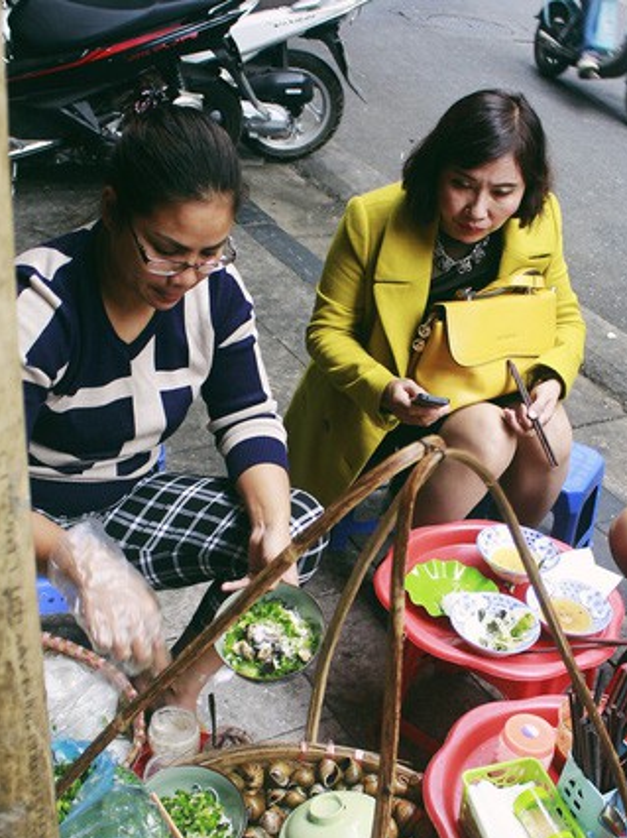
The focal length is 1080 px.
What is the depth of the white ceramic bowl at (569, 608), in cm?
250.4
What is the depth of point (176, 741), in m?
2.223
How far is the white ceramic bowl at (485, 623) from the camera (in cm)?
242.4
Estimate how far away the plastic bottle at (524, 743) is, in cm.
205.1
